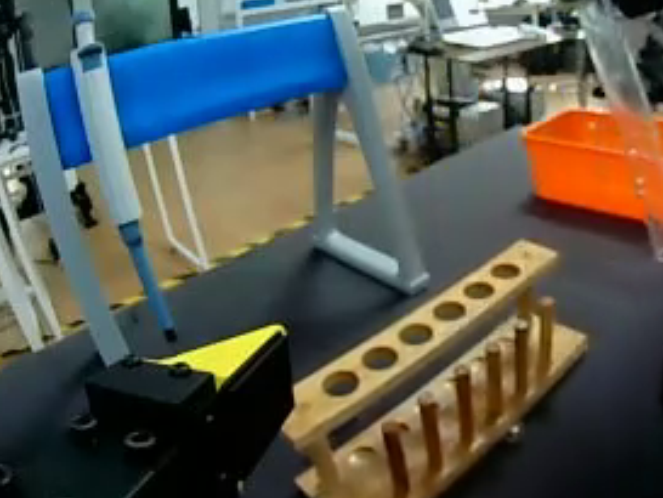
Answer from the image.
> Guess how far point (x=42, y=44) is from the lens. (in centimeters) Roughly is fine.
Roughly 472 cm from the viewpoint.
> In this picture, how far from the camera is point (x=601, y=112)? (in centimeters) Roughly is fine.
Estimated at 64 cm.
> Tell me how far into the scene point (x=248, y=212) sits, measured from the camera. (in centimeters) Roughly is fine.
That's 273 cm.
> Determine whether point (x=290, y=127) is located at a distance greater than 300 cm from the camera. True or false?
True.
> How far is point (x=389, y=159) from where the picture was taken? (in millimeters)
Looks like 471 mm.
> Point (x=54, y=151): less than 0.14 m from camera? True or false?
False.
